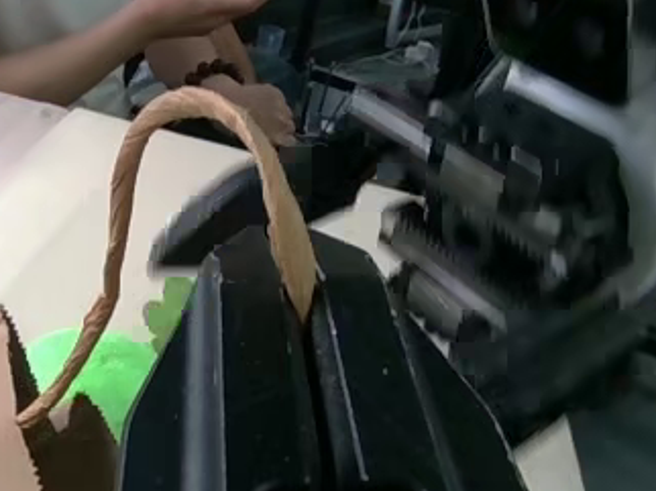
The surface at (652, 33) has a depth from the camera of 18 cm.
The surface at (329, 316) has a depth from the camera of 8 cm.
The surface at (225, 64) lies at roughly 95 cm from the camera.
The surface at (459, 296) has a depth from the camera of 21 cm.
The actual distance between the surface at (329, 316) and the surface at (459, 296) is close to 14 cm.
